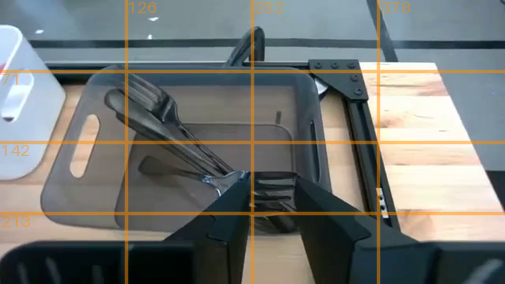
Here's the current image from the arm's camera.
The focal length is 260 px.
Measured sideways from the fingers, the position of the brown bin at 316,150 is 0.054m to the right.
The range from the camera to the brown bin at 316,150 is 0.254m.
